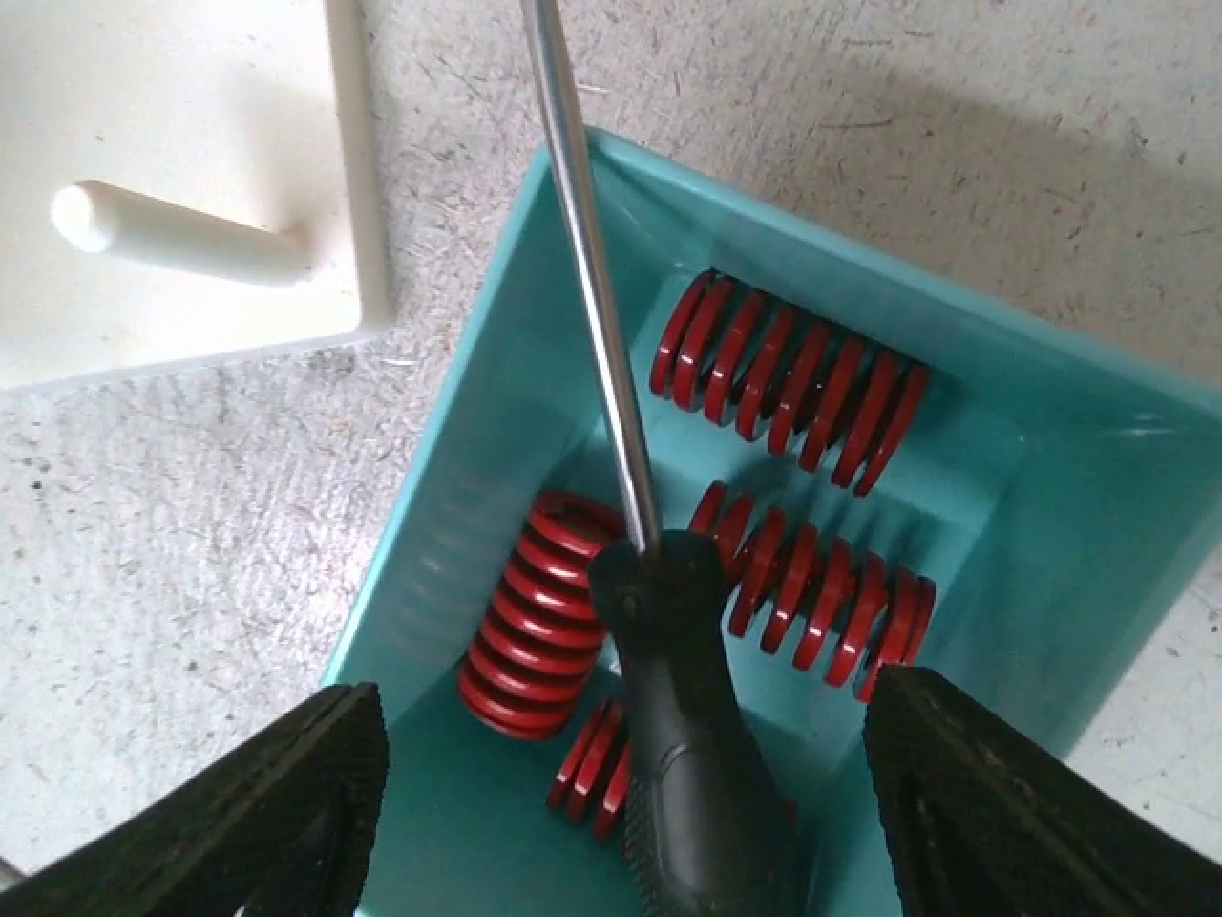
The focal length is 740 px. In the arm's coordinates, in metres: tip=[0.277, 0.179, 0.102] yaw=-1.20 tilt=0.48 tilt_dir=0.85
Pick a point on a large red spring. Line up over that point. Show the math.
Large red spring: at (816, 591)
Going straight down, the gripper lands at: (652, 651)
Offset right in the picture ≈ 0.027 m
Offset up in the picture ≈ 0.002 m
Picture right, in the arm's axes = (cos(yaw), sin(yaw)) = (cos(-1.20), sin(-1.20)) = (0.362, -0.932)
Picture up, in the arm's axes = (-sin(yaw), cos(yaw)) = (0.932, 0.362)
Move = offset right * picture right + offset up * picture up = 0.027 * (0.362, -0.932) + 0.002 * (0.932, 0.362) = (0.012, -0.024) m
Goal = tip + move = (0.277, 0.179) + (0.012, -0.024) = (0.289, 0.155) m
Length of the move = sqrt(0.012^2 + (-0.024)^2) = 0.027 m
Lined up before moving (within 0.02 m)? 0.027 >= 0.02, so no
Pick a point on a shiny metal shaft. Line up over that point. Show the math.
Shiny metal shaft: at (554, 71)
Going straight down, the gripper lands at: (652, 651)
Offset right in the picture ≈ -0.012 m
Offset up in the picture ≈ 0.088 m
Picture right, in the arm's axes = (cos(yaw), sin(yaw)) = (cos(-1.20), sin(-1.20)) = (0.362, -0.932)
Picture up, in the arm's axes = (-sin(yaw), cos(yaw)) = (0.932, 0.362)
Move = offset right * picture right + offset up * picture up = -0.012 * (0.362, -0.932) + 0.088 * (0.932, 0.362) = (0.078, 0.043) m
Goal = tip + move = (0.277, 0.179) + (0.078, 0.043) = (0.355, 0.222) m
Length of the move = sqrt(0.078^2 + 0.043^2) = 0.089 m
Lined up before moving (within 0.02 m)? 0.089 >= 0.02, so no
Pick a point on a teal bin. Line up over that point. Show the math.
Teal bin: at (1051, 486)
Going straight down, the gripper lands at: (652, 651)
Offset right in the picture ≈ 0.070 m
Offset up in the picture ≈ 0.024 m
Picture right, in the arm's axes = (cos(yaw), sin(yaw)) = (cos(-1.20), sin(-1.20)) = (0.362, -0.932)
Picture up, in the arm's axes = (-sin(yaw), cos(yaw)) = (0.932, 0.362)
Move = offset right * picture right + offset up * picture up = 0.070 * (0.362, -0.932) + 0.024 * (0.932, 0.362) = (0.048, -0.057) m
Goal = tip + move = (0.277, 0.179) + (0.048, -0.057) = (0.325, 0.122) m
Length of the move = sqrt(0.048^2 + (-0.057)^2) = 0.075 m
Lined up before moving (within 0.02 m)? 0.075 >= 0.02, so no
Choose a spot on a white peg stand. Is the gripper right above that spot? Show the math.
White peg stand: at (214, 115)
Going straight down, the gripper lands at: (652, 651)
Offset right in the picture ≈ -0.131 m
Offset up in the picture ≈ 0.122 m
Picture right, in the arm's axes = (cos(yaw), sin(yaw)) = (cos(-1.20), sin(-1.20)) = (0.362, -0.932)
Picture up, in the arm's axes = (-sin(yaw), cos(yaw)) = (0.932, 0.362)
Move = offset right * picture right + offset up * picture up = -0.131 * (0.362, -0.932) + 0.122 * (0.932, 0.362) = (0.066, 0.166) m
Goal = tip + move = (0.277, 0.179) + (0.066, 0.166) = (0.343, 0.345) m
Length of the move = sqrt(0.066^2 + 0.166^2) = 0.179 m
Lined up (within 0.02 m)? 0.179 >= 0.02, so no
